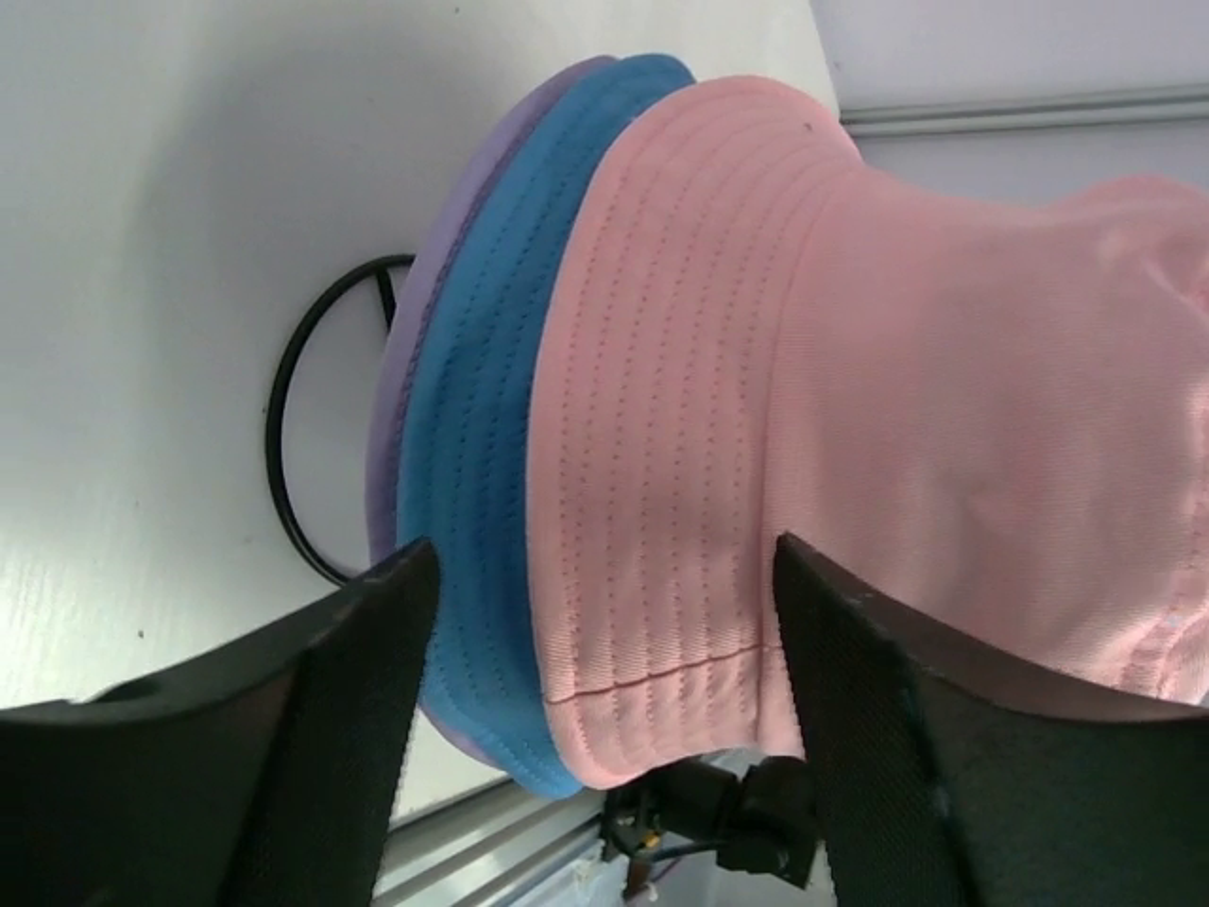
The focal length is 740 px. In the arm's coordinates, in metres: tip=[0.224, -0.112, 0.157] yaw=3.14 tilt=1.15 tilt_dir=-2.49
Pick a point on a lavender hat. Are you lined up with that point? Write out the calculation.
Lavender hat: at (391, 376)
Spot straight below the gripper: (538, 533)
Gap right in the image ~ 0.007 m (measured in the arm's xy plane; from this camera angle, the point appears left of the landing spot)
Gap up in the image ~ 0.028 m
Image right, in the arm's axes = (cos(yaw), sin(yaw)) = (cos(3.14), sin(3.14)) = (-1.000, 0.002)
Image up, in the arm's axes = (-sin(yaw), cos(yaw)) = (-0.002, -1.000)
Move = gap right * image right + gap up * image up = 0.007 * (-1.000, 0.002) + 0.028 * (-0.002, -1.000) = (-0.007, -0.028) m
Goal = tip + move = (0.224, -0.112) + (-0.007, -0.028) = (0.217, -0.140) m
Distance to move = sqrt((-0.007)**2 + (-0.028)**2) = 0.029 m
Lined up (within 0.02 m)? 0.029 >= 0.02, so no
